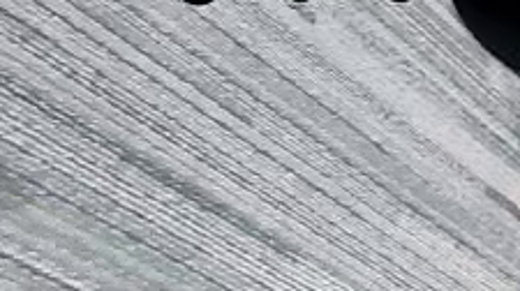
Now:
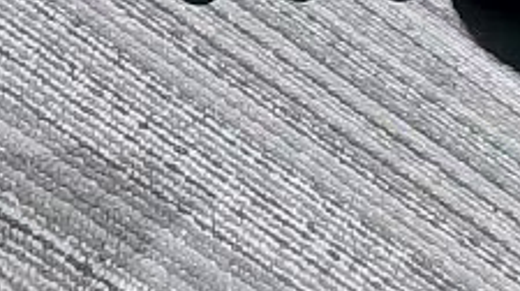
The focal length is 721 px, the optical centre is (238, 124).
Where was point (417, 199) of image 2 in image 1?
out of view
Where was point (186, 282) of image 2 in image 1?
out of view
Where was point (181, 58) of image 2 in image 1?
out of view
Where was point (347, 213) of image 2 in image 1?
out of view
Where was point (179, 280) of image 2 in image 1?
out of view
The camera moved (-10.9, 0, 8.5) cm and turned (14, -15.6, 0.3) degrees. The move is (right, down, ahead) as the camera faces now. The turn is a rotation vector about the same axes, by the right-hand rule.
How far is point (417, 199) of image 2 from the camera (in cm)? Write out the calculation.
Same point in image 1: out of view, so can't triangulate
Estimated depth ≈ 31.0 cm
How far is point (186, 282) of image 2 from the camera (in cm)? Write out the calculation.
Same point in image 1: out of view, so can't triangulate
Estimated depth ≈ 24.6 cm
